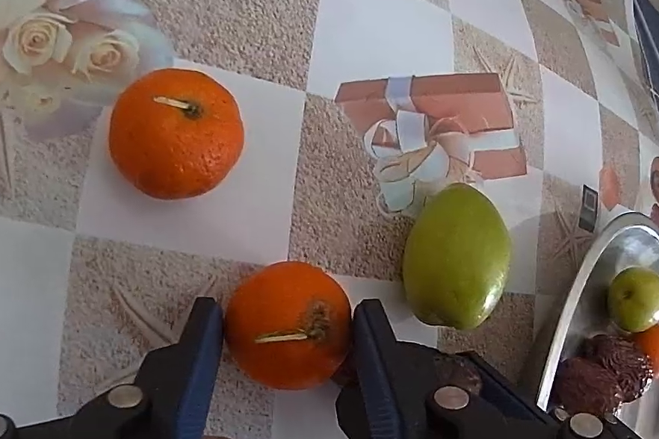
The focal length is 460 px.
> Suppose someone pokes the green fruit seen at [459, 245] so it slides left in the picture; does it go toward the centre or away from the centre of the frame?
toward the centre
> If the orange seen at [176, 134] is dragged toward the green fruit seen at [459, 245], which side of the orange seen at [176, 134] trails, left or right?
left
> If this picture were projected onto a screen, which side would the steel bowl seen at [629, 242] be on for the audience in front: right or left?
right
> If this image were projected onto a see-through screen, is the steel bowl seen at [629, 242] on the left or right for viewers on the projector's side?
right
